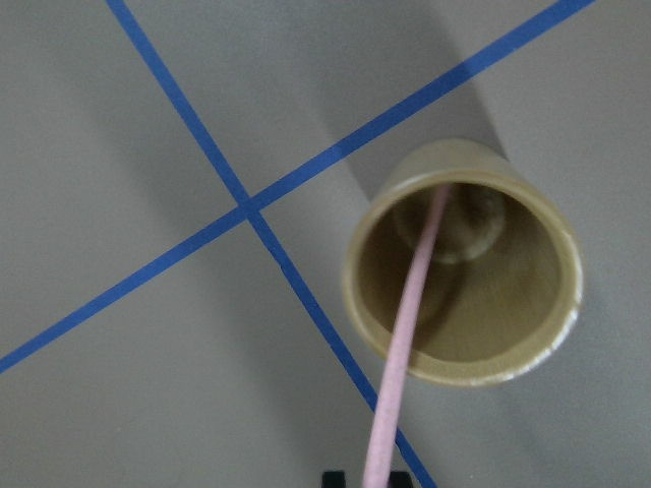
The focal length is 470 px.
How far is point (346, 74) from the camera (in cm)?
27.6
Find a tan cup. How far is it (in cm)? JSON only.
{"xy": [500, 231], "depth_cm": 26.8}
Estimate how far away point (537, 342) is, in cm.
17.2
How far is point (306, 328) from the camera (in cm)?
33.0
